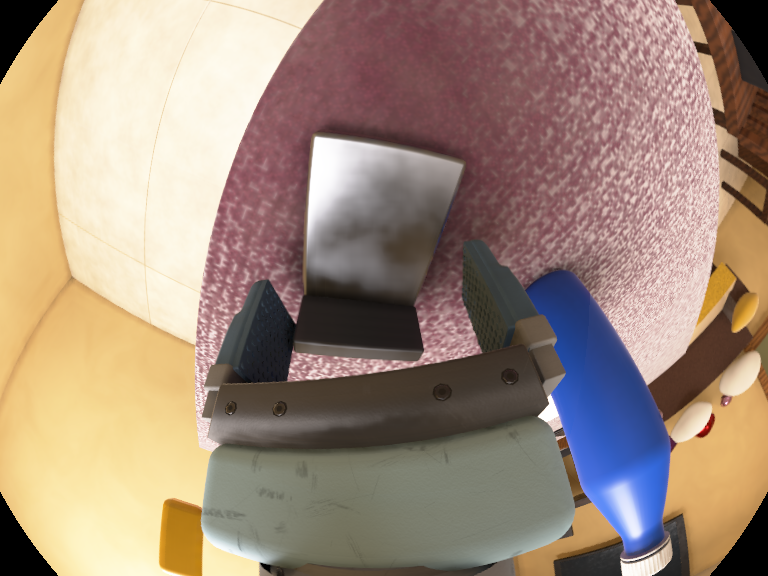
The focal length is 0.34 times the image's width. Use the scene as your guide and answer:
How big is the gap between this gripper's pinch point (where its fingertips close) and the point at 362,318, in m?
0.02

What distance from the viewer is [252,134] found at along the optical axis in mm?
97

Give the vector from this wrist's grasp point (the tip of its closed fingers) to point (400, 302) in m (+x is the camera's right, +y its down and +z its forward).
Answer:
(0.017, 0.009, 0.029)

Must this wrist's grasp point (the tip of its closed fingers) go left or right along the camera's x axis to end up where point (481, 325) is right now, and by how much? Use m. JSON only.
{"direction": "right", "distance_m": 0.049}

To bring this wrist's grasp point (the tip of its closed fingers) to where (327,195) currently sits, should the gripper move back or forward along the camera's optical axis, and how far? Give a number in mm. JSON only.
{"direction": "back", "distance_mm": 20}

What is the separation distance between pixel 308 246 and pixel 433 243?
0.06m

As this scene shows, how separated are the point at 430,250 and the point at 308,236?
63mm

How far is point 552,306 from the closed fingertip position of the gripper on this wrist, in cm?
12.0

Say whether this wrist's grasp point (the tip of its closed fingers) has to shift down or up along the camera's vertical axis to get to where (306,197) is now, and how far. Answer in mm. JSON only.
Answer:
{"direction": "up", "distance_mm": 42}

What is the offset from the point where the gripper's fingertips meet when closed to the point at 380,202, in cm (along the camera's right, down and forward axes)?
(0.6, -4.0, -1.5)

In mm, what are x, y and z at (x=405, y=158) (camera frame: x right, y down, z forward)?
(9, -55, 102)

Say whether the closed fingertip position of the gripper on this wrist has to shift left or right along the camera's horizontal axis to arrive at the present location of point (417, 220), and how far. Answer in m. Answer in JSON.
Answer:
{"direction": "right", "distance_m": 0.023}

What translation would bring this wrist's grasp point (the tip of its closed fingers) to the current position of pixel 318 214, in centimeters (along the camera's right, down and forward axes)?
(-2.4, -3.5, -1.4)

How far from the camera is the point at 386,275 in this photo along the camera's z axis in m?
0.14

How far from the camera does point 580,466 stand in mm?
93

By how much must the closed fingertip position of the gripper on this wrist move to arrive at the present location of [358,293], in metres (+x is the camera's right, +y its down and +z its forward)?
(-0.008, 0.003, 0.022)

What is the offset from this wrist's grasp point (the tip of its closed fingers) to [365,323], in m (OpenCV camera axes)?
(-0.003, 0.019, 0.012)

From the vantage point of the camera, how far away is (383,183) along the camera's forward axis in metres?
0.11

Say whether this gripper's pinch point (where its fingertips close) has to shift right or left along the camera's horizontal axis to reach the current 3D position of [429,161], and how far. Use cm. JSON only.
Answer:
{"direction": "right", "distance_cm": 2.7}

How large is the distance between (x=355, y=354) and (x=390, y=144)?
10.3 cm
